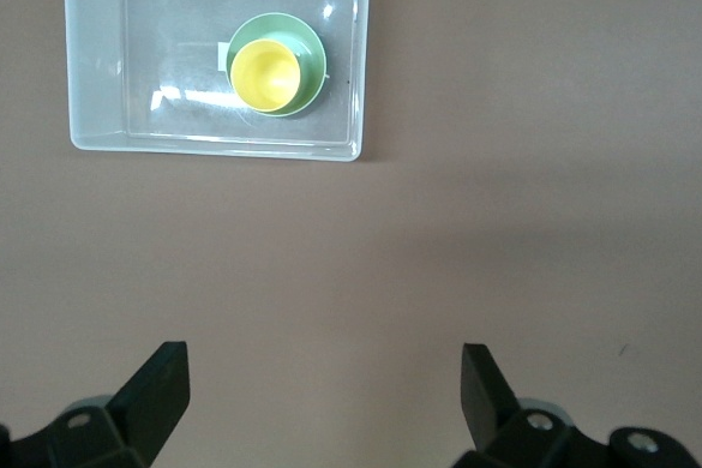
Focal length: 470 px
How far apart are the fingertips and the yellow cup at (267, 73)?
43.0 centimetres
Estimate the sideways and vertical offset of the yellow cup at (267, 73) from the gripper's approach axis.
left by 9.0 centimetres and up by 16.9 centimetres
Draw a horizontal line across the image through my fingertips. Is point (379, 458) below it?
yes
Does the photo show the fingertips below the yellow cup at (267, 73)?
yes
